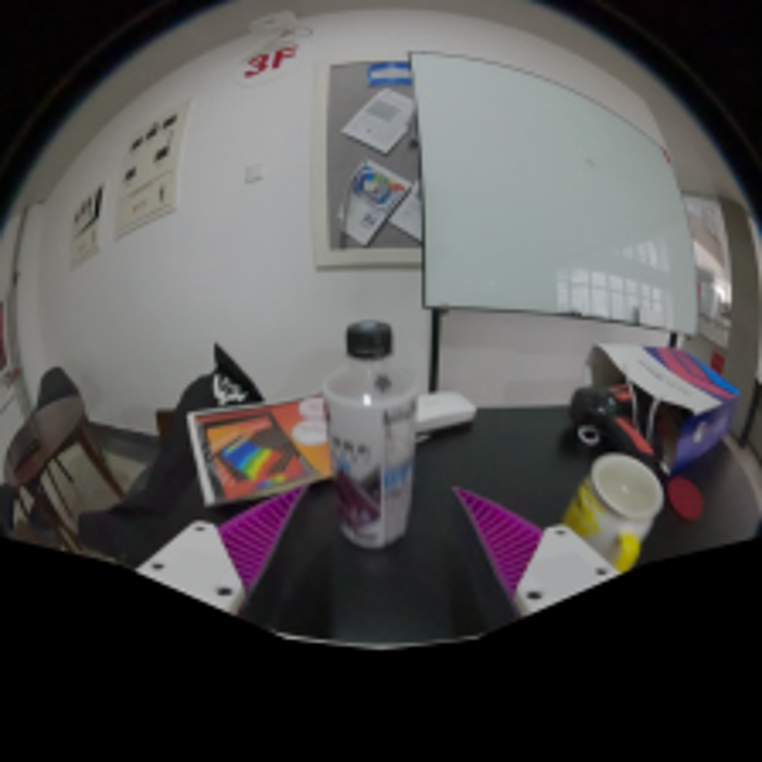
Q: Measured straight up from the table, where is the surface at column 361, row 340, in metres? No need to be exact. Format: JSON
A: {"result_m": 0.18}
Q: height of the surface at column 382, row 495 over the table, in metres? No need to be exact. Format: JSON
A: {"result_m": 0.07}
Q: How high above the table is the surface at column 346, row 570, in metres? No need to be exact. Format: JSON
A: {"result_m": 0.00}
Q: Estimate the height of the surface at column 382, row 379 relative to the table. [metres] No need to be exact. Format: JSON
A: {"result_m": 0.16}
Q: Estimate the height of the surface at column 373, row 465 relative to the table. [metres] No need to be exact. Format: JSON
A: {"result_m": 0.10}
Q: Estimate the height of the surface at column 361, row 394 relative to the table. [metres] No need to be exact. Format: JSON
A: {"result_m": 0.15}
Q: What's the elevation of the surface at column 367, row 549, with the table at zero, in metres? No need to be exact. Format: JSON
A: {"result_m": 0.00}
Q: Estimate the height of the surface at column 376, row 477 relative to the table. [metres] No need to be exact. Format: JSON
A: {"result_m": 0.09}
